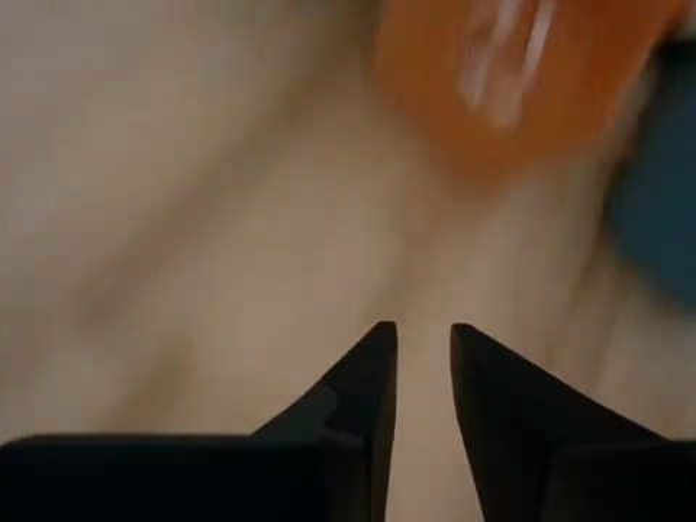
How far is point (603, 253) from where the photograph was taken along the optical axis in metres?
0.410

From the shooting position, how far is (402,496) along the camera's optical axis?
0.282m

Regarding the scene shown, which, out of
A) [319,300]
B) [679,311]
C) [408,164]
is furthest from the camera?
[679,311]

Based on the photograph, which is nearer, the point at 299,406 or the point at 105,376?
the point at 299,406

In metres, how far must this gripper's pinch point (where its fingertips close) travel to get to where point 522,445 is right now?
0.046

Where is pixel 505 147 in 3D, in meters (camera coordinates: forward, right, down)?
(0.280, 0.097, -0.070)

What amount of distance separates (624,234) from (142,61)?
377 mm

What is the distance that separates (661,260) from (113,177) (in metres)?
0.385

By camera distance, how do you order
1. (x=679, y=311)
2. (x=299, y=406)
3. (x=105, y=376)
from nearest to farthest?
(x=299, y=406), (x=105, y=376), (x=679, y=311)

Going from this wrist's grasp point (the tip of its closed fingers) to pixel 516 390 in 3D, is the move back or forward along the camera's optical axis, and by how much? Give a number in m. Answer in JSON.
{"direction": "back", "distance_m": 0.039}

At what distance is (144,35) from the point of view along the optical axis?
1.050 ft

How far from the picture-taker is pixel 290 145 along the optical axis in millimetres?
333

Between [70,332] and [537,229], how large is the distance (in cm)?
34.1

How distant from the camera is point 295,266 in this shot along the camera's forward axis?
30.6cm

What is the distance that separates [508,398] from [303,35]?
36.2 cm

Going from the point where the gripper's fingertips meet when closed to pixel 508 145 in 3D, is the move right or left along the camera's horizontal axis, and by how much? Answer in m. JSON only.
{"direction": "right", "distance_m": 0.078}

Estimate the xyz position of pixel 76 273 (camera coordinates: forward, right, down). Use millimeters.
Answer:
(262, -144, 7)

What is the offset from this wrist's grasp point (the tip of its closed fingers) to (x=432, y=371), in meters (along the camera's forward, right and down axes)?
(0.207, 0.039, 0.055)

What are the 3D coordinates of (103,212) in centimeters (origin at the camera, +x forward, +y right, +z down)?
(27.6, -13.7, -2.7)

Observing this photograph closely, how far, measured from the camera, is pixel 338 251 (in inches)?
12.61

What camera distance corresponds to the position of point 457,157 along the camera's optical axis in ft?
1.028

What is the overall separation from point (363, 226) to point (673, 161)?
242 mm

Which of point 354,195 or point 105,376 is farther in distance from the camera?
point 354,195

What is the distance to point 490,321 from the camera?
0.345 m

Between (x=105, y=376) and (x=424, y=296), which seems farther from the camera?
(x=424, y=296)

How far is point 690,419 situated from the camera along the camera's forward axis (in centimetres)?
38.4

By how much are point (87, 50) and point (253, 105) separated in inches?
4.03
